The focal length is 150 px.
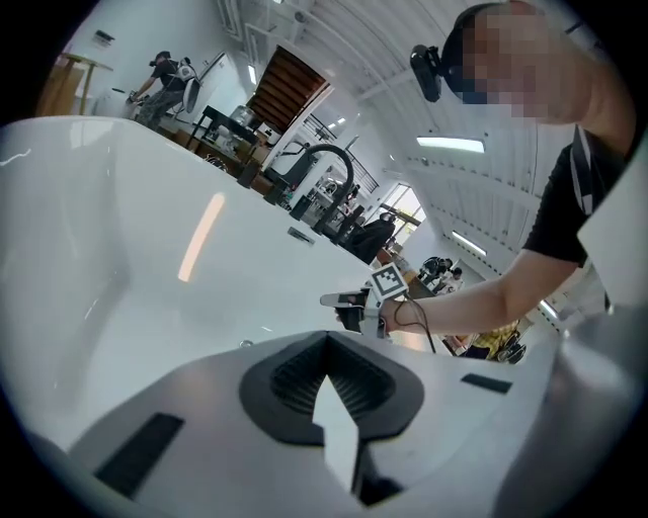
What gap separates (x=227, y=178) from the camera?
1.123ft

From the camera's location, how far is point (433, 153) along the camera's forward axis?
2173mm

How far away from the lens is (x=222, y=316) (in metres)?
0.483

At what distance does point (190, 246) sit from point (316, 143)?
352.39 inches

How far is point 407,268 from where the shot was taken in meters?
4.938

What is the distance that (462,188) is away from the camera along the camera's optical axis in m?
2.286

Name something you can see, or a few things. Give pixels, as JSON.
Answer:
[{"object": "stopper", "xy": [245, 343]}]

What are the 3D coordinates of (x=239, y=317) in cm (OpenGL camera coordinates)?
(-34.0, -23.4, -51.9)

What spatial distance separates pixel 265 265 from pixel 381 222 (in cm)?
160.5

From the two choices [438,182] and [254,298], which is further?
[438,182]

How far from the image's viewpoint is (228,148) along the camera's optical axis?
194.3 centimetres

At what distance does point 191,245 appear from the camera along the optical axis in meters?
0.361

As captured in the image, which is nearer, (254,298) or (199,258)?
(199,258)

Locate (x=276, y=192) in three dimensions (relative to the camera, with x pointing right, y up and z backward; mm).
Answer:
(-152, 196, -426)

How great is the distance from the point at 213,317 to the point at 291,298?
0.312m

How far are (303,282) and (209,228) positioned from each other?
385 mm

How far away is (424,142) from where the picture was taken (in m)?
1.760

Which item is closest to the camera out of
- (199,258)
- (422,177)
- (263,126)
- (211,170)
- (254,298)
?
(211,170)
